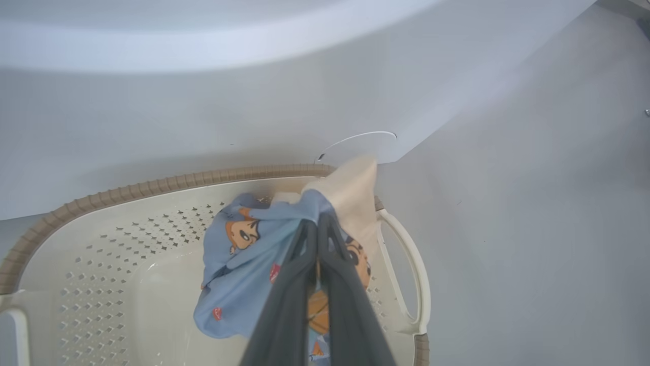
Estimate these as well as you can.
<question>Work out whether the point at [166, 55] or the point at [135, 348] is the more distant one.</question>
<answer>point at [135, 348]</answer>
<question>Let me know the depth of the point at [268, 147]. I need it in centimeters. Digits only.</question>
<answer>25.7</answer>
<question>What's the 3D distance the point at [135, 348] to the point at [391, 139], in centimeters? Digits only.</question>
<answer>39.9</answer>
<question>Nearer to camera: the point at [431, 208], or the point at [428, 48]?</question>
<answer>point at [428, 48]</answer>
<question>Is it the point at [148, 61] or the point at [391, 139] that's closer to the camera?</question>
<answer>point at [148, 61]</answer>
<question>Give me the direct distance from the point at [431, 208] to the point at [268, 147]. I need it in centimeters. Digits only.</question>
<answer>33.6</answer>
